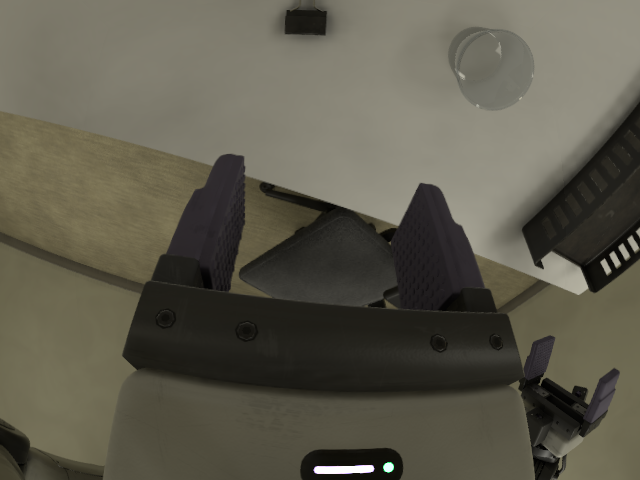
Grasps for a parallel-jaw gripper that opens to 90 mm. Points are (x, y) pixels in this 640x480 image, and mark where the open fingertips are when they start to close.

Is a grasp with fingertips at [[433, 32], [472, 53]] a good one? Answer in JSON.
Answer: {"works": true}

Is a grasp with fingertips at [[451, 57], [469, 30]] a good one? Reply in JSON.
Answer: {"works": false, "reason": "too_narrow"}

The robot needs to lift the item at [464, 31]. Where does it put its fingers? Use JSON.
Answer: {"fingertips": [[440, 32], [469, 49]]}

